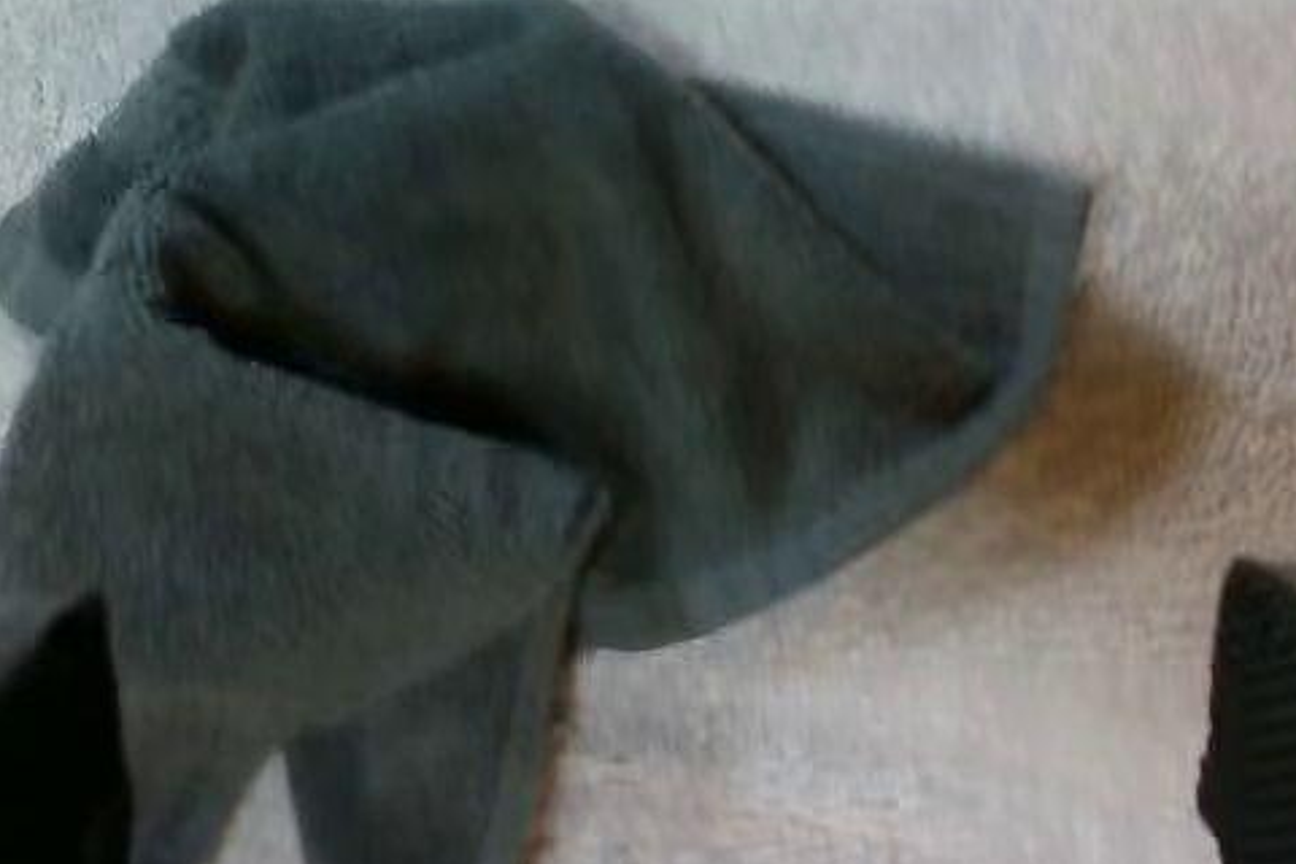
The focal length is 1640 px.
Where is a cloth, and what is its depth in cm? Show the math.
Pixel: (473, 336)
Edges: (158, 66), (688, 635)
Span in pixels = sqrt((688 - 158)^2 + (635 - 66)^2) = 778 px
Actual span: about 17.5 cm
Depth = focal length * actual span / span in pixels = 1640 * 17.5 / 778 = 36.9 cm
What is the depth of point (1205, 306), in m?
0.34
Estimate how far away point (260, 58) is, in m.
0.36
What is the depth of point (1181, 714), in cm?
32.7
